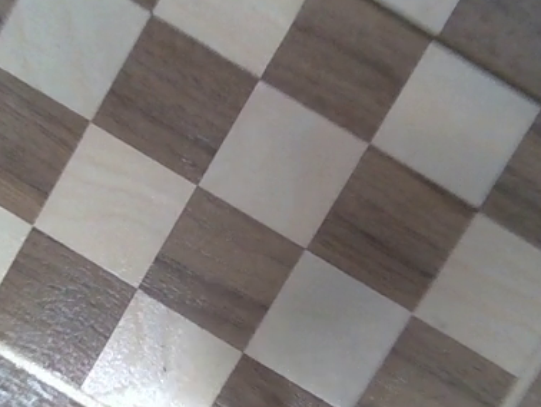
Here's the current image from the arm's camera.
The distance between the camera and point (371, 152) comes out to 13.8 cm.
The vector from point (126, 214) to point (503, 270) has a length of 9.3 cm.
Point (503, 270) is at a depth of 13.8 cm.
In camera coordinates, point (126, 214) has a depth of 13.6 cm.
Point (424, 288) is at a depth of 13.7 cm.
